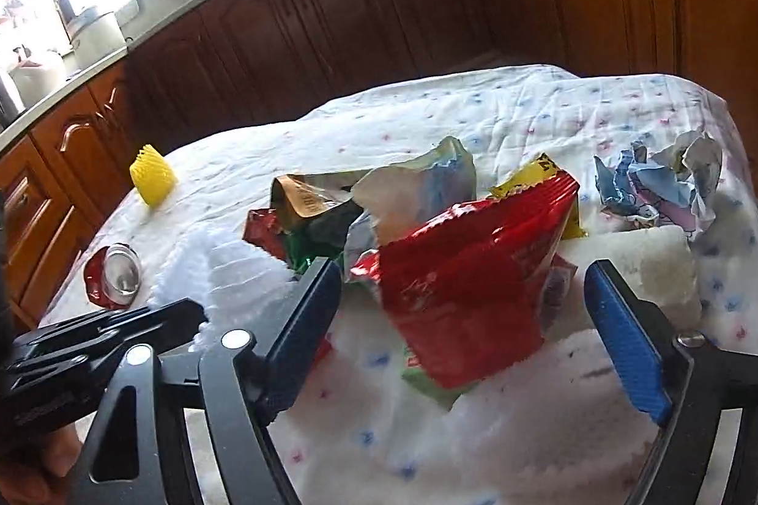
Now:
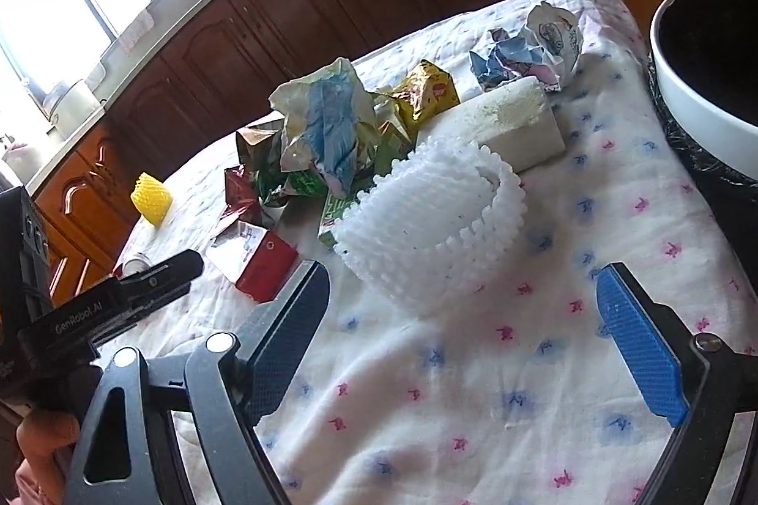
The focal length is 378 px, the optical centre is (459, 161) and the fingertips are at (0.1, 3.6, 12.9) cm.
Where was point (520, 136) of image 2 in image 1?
[667, 312]
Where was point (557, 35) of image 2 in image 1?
[709, 177]
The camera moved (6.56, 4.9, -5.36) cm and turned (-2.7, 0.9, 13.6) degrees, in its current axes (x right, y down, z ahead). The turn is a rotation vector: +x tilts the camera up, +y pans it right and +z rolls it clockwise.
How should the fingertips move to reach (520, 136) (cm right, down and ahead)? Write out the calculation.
Same point in image 1: (667, 312)
Lens distortion: too large to triangulate
Estimated depth ≈ 19.0 cm
Right of the camera = (x - centre x) · depth / focal length = (520 - 459) · 19.0 / 378 = 3.1 cm
Down from the camera = (y - centre y) · depth / focal length = (136 - 161) · 19.0 / 378 = -1.3 cm
From the fingertips = (right, down, depth) - fingertips = (3.1, -1.3, 19.0) - (0.1, 3.6, 12.9) = (3.0, -4.9, 6.1) cm
Would the fingertips close on that exact spot? no
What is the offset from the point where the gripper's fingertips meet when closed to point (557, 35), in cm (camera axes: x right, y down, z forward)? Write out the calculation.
Same point in image 1: (709, 177)
Lens distortion: too large to triangulate
Estimated depth ≈ 22.2 cm
Right of the camera ≈ 6.1 cm
Down from the camera ≈ -7.9 cm
From the fingertips = (right, down, depth) - fingertips = (6.1, -7.9, 22.2) - (0.1, 3.6, 12.9) = (6.0, -11.5, 9.3) cm
Would the fingertips close on that exact spot? no
